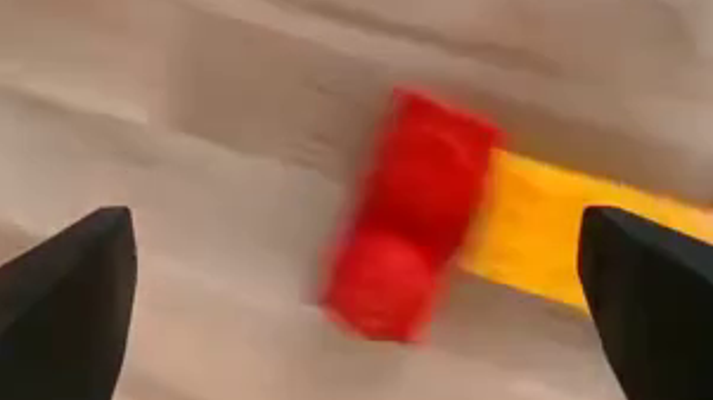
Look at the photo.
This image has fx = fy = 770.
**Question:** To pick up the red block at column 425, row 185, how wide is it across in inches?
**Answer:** 1.1 inches.

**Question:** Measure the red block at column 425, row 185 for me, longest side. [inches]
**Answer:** 2.4 inches.

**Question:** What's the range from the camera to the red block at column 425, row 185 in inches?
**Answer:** 7.6 inches.

